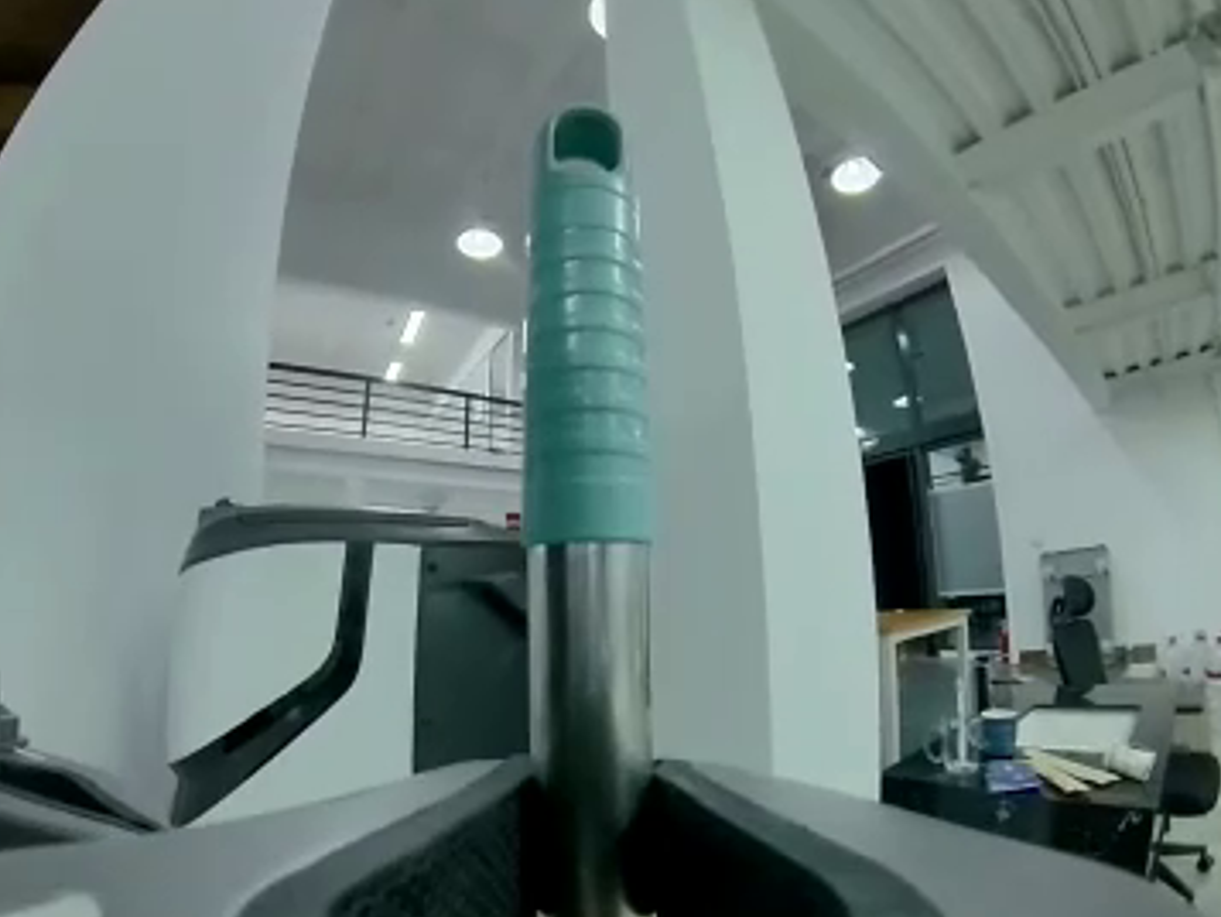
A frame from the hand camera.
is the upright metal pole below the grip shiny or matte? shiny
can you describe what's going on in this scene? a gripper is holding an upright metal pole with a plastic handle end, right in the middle of the view. behind it is a tall white indoor space with round ceiling lights and a railing on an upper level. off to the right there's a cluttered dark desk and some office chairs.
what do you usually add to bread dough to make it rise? yeast
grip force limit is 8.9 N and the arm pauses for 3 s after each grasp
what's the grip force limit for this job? the grip force limit is 8.9 N.
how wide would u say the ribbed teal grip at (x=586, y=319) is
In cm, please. Approx. 2.3 centimetres
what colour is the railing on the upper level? the railing is black.
